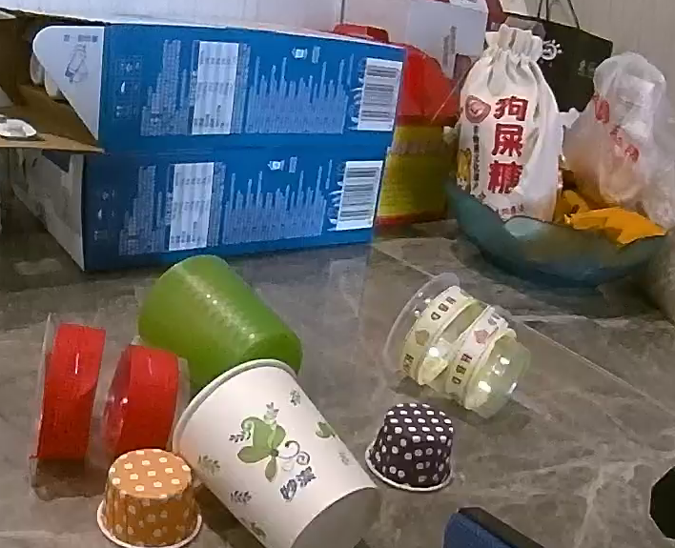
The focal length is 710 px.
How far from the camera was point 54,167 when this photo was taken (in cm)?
55.9

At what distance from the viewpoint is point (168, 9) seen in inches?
30.76

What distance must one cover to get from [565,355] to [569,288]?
0.165m

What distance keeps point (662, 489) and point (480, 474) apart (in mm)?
226

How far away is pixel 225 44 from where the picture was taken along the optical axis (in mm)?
545

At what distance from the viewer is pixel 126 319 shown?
491 mm

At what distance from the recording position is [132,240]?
0.566m

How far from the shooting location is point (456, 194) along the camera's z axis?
27.26 inches

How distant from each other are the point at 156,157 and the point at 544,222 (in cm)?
34.1

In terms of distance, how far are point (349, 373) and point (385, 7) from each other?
59.1 centimetres

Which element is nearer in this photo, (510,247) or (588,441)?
(588,441)

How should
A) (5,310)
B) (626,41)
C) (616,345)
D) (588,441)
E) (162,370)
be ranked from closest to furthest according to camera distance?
1. (162,370)
2. (588,441)
3. (5,310)
4. (616,345)
5. (626,41)

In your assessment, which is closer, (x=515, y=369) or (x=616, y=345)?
(x=515, y=369)

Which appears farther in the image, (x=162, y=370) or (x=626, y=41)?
(x=626, y=41)

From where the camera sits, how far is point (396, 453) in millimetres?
361

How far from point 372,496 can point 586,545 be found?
13.7cm

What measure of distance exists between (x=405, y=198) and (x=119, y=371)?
1.670 feet

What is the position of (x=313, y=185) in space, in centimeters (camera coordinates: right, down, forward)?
(-2.1, -8.2, 66.0)

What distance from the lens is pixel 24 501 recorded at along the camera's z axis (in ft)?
0.979

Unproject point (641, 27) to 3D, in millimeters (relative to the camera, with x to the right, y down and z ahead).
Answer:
(493, -396, 1012)

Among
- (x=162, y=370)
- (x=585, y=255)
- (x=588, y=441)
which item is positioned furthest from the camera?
(x=585, y=255)

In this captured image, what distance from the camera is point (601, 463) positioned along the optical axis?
413mm

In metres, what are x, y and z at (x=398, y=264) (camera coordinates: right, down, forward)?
(0.058, -0.009, 0.682)
